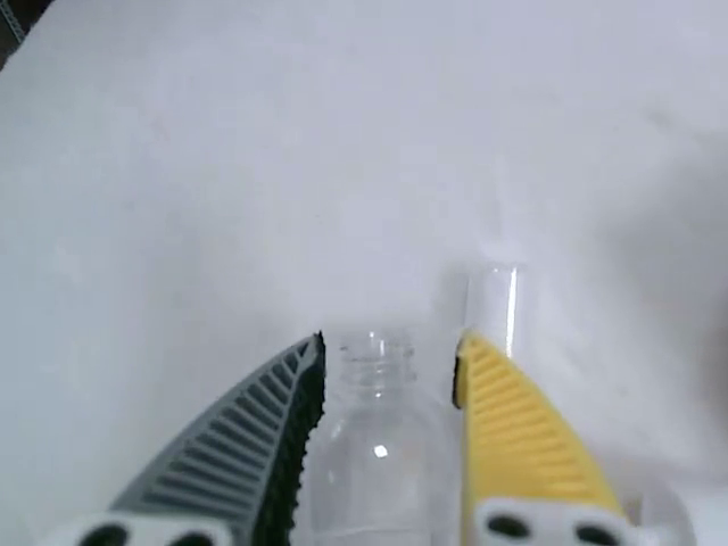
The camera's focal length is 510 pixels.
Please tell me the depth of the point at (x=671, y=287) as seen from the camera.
Approximately 133 millimetres.
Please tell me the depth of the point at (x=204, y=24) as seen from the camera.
Approximately 200 millimetres.
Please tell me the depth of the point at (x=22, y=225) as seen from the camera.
Approximately 245 millimetres.
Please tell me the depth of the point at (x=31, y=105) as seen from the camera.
Approximately 240 millimetres.
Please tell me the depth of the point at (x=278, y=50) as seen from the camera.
Approximately 180 millimetres.
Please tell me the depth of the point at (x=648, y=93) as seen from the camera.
Approximately 135 millimetres.
